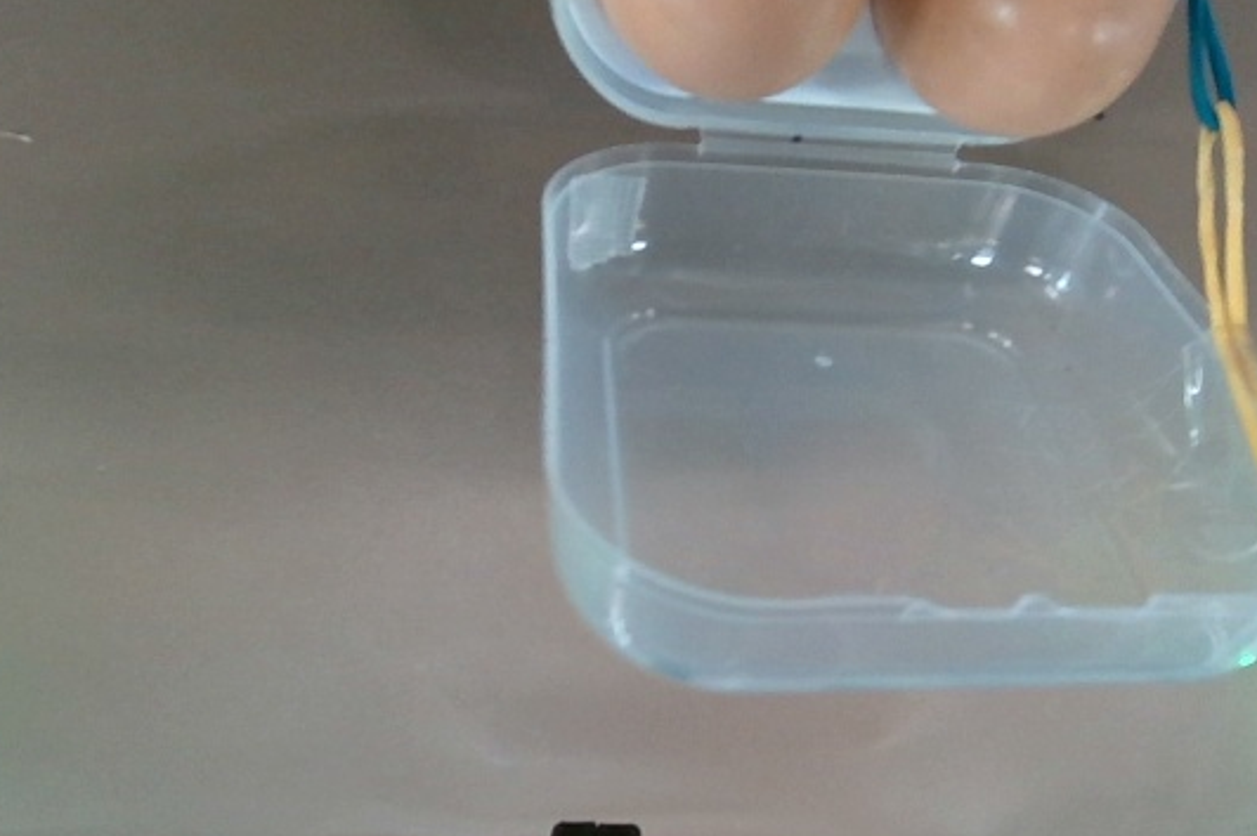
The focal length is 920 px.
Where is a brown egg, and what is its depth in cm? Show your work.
Location: (736, 27)
Endpoints: (615, 28), (851, 28)
Span in pixels = 851 - 615 = 236 px
Real span ~ 3.5 cm
Depth = focal length * real span / span in pixels = 920 * 3.5 / 236 = 13.6 cm
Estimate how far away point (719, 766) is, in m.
0.42
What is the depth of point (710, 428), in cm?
24.8
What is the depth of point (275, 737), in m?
0.37
